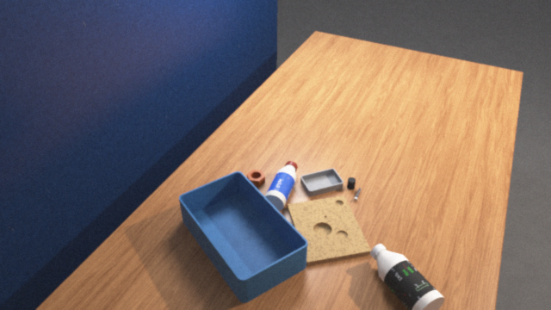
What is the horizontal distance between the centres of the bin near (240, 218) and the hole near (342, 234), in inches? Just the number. 8.2
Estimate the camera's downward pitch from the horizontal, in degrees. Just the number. 39
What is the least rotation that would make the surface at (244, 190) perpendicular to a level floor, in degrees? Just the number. 1
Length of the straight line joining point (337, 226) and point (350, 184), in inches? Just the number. 5.1
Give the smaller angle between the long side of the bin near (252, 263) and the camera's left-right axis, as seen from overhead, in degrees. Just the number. 55
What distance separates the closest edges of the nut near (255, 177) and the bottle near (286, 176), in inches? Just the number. 1.0
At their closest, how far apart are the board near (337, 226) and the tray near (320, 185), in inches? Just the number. 0.9
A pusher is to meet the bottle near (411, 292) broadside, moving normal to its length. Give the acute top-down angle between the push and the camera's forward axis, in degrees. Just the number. 61
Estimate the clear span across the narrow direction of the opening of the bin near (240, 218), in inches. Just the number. 5.7
